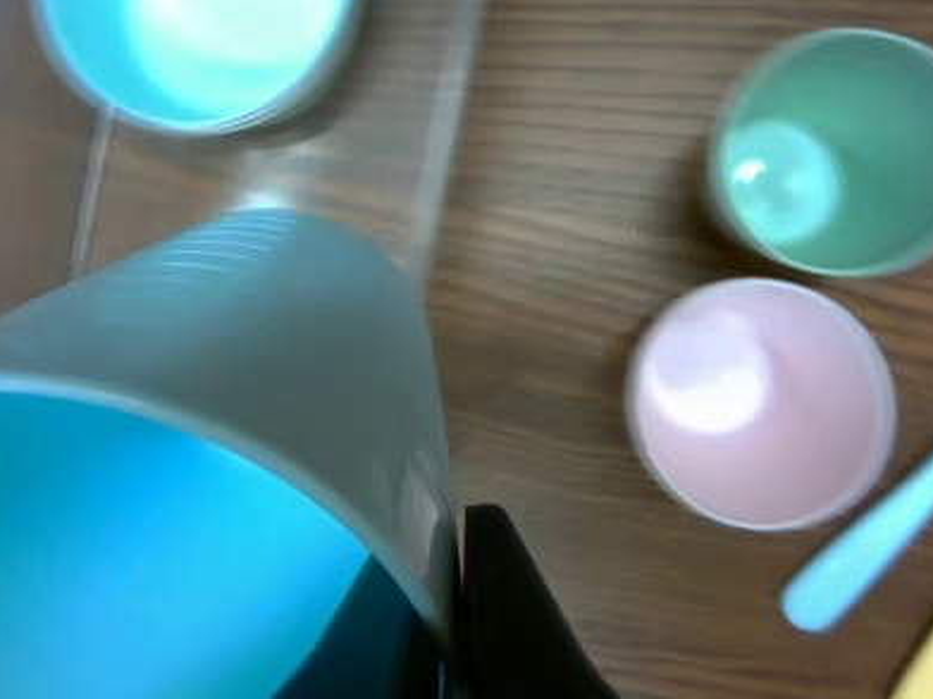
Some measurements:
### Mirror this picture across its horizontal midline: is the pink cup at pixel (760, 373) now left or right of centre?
Right

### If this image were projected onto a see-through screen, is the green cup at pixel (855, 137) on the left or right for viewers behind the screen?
Left

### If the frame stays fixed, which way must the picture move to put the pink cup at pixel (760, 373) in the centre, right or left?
Left

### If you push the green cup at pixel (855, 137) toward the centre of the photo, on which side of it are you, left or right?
Right

